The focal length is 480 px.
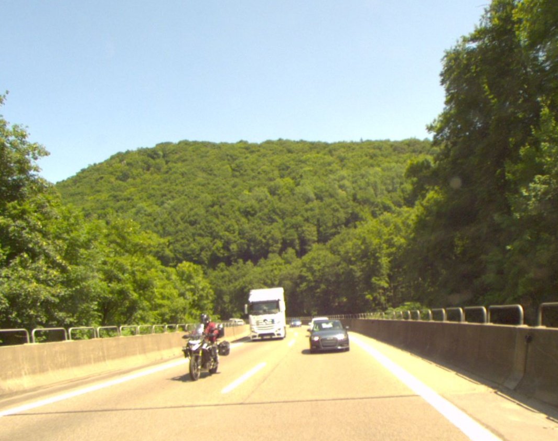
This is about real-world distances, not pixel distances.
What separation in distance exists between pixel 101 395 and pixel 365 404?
272 inches

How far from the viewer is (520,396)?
24.6 ft

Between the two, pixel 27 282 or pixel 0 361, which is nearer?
pixel 0 361

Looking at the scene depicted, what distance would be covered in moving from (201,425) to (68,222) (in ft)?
70.0

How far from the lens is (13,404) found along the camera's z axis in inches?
438

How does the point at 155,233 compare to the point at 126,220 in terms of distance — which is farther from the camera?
the point at 155,233

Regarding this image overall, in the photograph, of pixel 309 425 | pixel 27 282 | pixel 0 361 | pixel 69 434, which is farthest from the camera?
pixel 27 282

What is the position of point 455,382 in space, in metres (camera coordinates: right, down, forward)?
(4.31, 3.84, 10.63)

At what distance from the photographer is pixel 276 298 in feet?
117

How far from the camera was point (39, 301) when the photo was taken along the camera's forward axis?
19897mm

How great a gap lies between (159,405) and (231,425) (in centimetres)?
314

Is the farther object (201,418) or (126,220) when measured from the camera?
(126,220)

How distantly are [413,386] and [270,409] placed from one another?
3.92 metres

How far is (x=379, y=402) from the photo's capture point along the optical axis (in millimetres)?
8727

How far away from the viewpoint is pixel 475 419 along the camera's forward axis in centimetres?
686

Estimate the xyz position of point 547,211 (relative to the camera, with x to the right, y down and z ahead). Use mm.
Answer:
(17278, -654, 29688)

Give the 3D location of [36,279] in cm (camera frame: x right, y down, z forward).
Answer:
(-1011, 262, 2135)

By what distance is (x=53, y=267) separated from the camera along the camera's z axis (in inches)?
969

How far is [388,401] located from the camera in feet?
29.1

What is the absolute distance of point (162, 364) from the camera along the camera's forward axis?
20103 mm

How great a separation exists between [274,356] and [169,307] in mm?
25601

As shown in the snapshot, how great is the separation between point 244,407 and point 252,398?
106 cm

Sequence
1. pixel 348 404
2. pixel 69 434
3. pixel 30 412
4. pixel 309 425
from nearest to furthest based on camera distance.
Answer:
pixel 309 425, pixel 69 434, pixel 348 404, pixel 30 412
